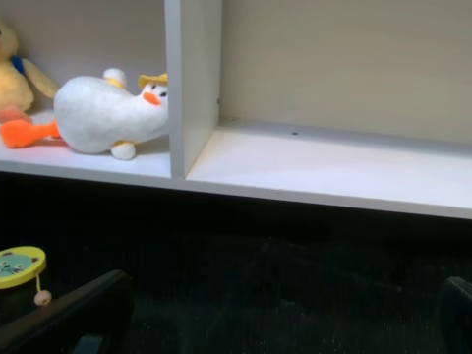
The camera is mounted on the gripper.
**Question:** Advance the TCP 99 millimeters along its approach direction: would it remain short of the white plush duck near (108, 119)? (yes/no)
**Answer:** Yes.

**Question:** Advance the TCP 500 millimeters along its approach direction: would it remain short of the yellow plush duck near (2, 91)? (yes/no)
**Answer:** No.

**Question:** For alignment with the white plush duck near (108, 119), would you move the gripper left or right?
**Answer:** left

